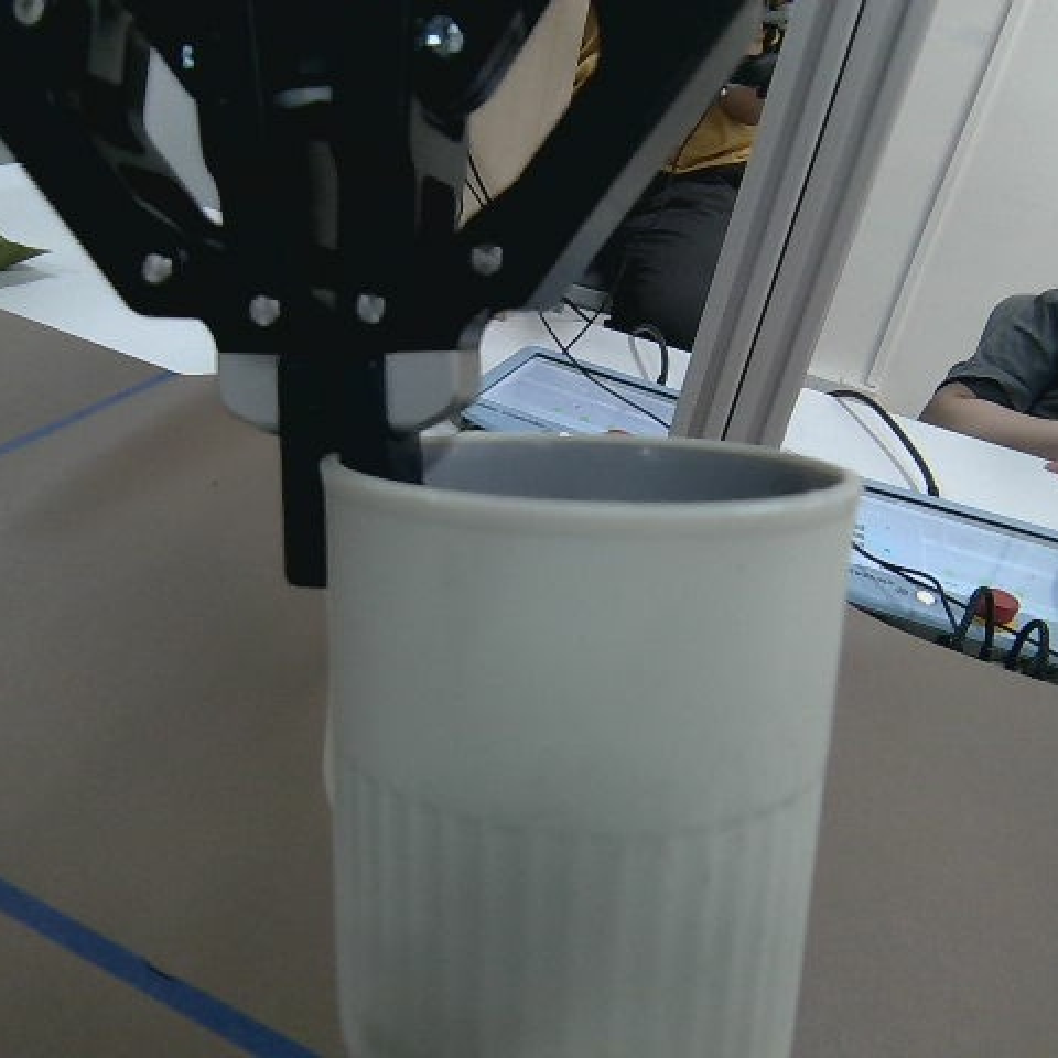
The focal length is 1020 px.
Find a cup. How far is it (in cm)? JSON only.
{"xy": [585, 629], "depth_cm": 14.5}
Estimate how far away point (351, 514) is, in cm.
15.9
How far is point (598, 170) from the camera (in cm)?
14.8
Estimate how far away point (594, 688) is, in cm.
14.7
